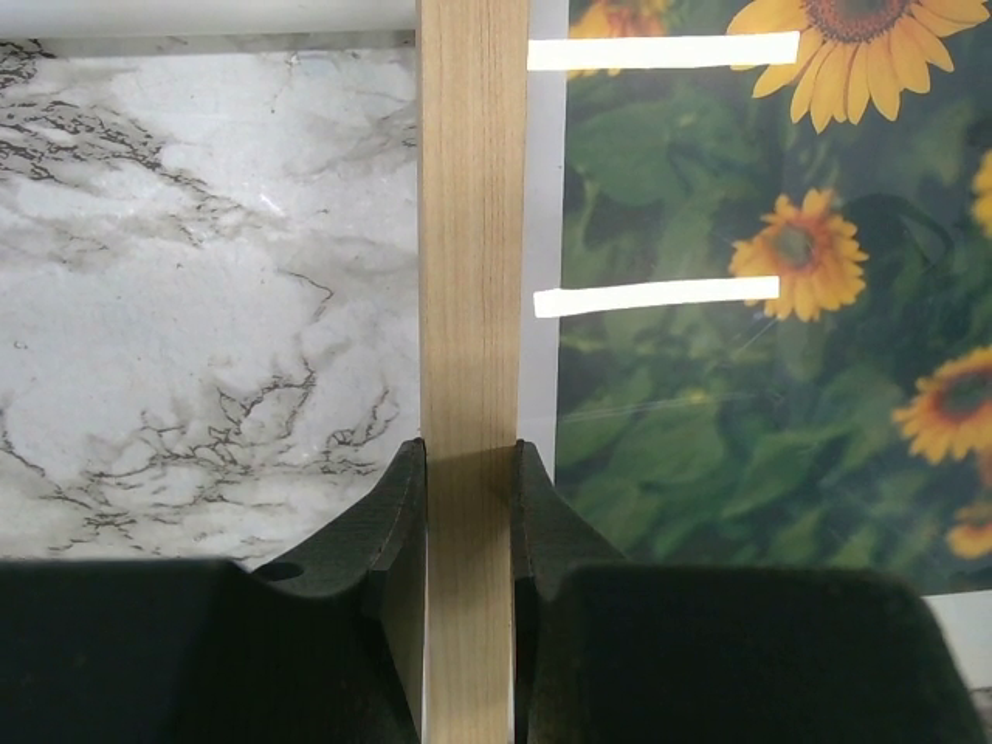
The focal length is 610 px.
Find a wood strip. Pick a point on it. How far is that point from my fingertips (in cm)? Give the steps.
Where the fingertips would meet: at (473, 456), depth: about 14.9 cm
Wood strip: at (473, 39), depth: about 11.7 cm
Forward = object depth - fingertip depth = 11.7 - 14.9 = -3.2 cm
Right of the fingertips: about 0.1 cm
Down from the fingertips: about -8.5 cm
Straight-line distance = sqrt(forward^2 + right^2 + down^2) = sqrt((-3.2)^2 + 0.1^2 + (-8.5)^2) = 9.1 cm
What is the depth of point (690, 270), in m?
0.181
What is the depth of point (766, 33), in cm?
16.3
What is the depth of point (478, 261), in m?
0.126
